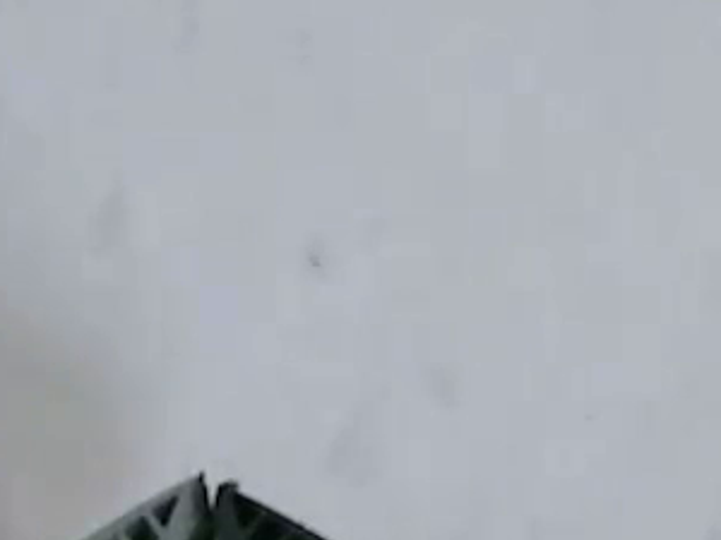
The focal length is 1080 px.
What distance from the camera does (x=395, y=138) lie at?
6.67 inches

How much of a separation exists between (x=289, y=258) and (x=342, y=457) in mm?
31

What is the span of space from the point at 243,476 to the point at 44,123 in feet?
0.200

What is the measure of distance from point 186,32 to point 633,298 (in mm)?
80

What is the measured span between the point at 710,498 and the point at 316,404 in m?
0.060

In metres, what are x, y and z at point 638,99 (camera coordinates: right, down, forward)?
(0.043, -0.026, 0.176)

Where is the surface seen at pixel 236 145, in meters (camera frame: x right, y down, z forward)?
(-0.019, -0.019, 0.166)

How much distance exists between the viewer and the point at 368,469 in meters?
0.160

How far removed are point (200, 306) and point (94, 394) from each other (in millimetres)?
20

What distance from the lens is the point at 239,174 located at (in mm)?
165

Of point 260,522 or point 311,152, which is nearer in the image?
point 260,522

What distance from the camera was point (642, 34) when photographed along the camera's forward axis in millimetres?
177

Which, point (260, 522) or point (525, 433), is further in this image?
point (525, 433)

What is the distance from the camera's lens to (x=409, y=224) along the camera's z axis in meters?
0.168

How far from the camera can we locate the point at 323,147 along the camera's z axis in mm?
168

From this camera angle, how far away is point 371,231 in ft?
0.547

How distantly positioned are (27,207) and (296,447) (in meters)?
0.054

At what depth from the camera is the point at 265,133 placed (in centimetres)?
16.7

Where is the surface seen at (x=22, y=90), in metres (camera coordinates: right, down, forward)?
(-0.051, -0.027, 0.163)

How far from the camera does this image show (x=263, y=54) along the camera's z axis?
6.64 inches

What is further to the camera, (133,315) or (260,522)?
(133,315)
